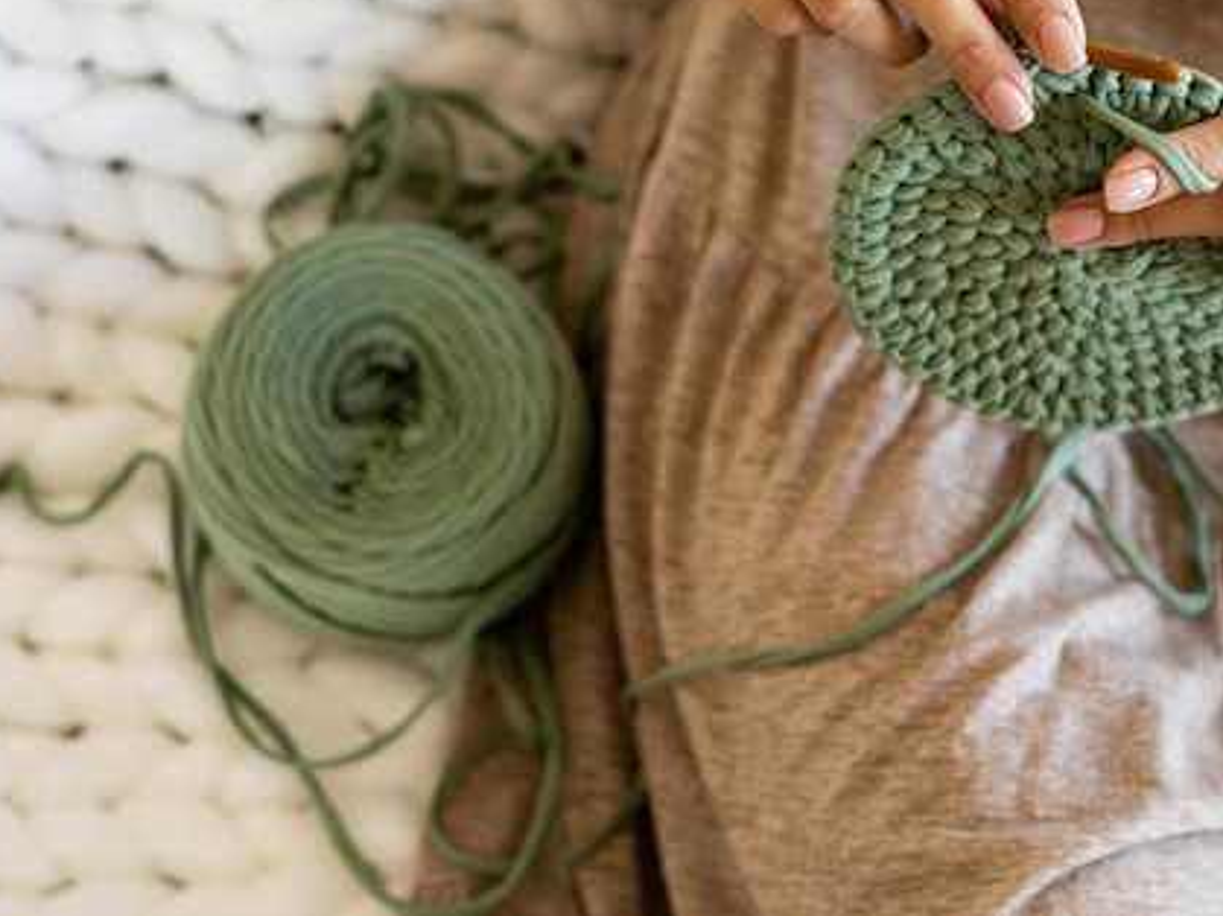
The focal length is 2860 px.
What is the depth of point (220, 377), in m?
1.010
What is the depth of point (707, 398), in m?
1.001
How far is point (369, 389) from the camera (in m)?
1.043
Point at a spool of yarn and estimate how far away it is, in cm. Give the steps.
Pixel: (386, 436)
Edge pixels: (345, 226), (424, 640)
Apparent span = √((424 − 345)² + (640 − 226)²) = 421 px
Actual span ≈ 15.0 cm
Distance from the camera = focal length × actual span ÷ apparent span = 2860 × 15.0 ÷ 421 = 101.9 cm
